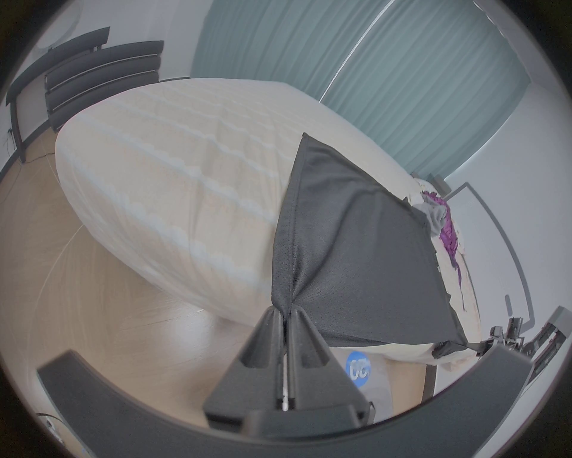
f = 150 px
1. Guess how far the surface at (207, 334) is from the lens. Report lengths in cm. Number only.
39.5
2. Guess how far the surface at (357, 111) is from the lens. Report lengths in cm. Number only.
121.2
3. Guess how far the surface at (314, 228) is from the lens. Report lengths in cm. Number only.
19.8
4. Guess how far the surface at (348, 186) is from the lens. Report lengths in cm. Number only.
29.3
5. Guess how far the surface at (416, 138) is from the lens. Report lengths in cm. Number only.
116.0
